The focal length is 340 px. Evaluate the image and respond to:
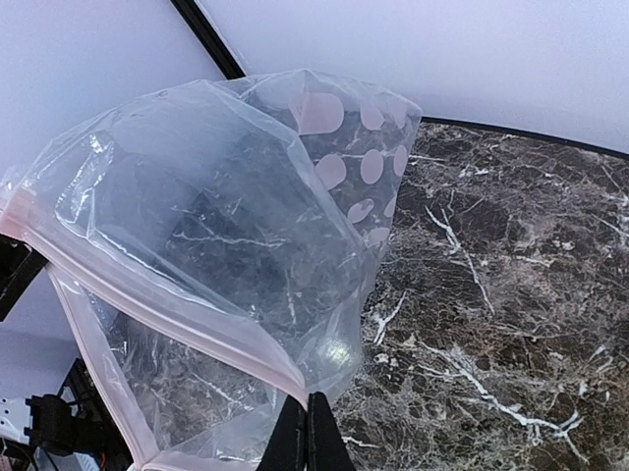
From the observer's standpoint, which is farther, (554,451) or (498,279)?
(498,279)

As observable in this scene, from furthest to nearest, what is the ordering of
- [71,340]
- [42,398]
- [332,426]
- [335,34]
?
1. [71,340]
2. [335,34]
3. [42,398]
4. [332,426]

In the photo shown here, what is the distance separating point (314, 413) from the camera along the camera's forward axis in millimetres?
78

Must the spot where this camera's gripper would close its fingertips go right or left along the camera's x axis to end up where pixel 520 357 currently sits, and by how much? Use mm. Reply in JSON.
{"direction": "right", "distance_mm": 218}

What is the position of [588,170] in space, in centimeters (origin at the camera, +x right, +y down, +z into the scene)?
(38.4, -9.0, 33.9)

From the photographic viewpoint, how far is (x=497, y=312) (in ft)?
1.03

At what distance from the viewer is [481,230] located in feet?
1.23

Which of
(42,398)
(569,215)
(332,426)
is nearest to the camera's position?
(332,426)

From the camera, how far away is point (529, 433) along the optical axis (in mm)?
234

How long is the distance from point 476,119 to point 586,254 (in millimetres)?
290

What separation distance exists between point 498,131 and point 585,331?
31.7cm

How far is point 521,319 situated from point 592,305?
87 mm

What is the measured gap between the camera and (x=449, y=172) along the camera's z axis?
0.44m

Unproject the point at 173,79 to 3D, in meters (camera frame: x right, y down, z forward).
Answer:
(-0.276, -0.327, 0.616)

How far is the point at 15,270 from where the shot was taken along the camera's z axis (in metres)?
0.13

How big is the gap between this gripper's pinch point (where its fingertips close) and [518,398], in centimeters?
28.7

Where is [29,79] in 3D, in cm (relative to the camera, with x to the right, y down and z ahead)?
(-47.4, -26.9, 40.0)

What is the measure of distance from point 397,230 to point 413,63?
0.896 feet

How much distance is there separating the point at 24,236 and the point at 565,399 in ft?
1.41

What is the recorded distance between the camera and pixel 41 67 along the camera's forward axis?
0.41 metres

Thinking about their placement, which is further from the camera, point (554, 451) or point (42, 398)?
point (42, 398)

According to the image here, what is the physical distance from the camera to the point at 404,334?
35.2 cm

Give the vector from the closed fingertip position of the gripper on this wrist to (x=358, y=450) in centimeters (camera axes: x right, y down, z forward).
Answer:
(5.5, 17.2, 20.6)

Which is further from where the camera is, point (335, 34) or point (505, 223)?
point (335, 34)

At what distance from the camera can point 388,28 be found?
434mm

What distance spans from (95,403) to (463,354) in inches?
23.77

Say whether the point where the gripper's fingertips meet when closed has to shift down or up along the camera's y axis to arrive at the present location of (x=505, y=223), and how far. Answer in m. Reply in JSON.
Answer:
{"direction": "up", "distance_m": 0.068}
